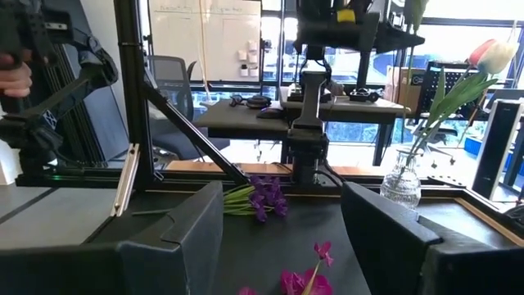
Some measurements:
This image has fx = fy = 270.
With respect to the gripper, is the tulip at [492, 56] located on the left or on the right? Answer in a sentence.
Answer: For alignment with the tulip at [492, 56], the direction of travel is right.
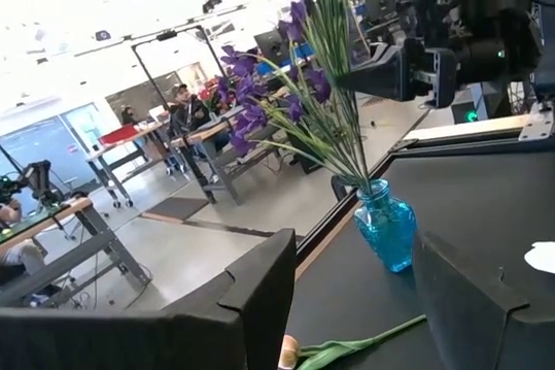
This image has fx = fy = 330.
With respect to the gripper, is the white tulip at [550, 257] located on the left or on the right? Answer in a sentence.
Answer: For alignment with the white tulip at [550, 257], the direction of travel is right.
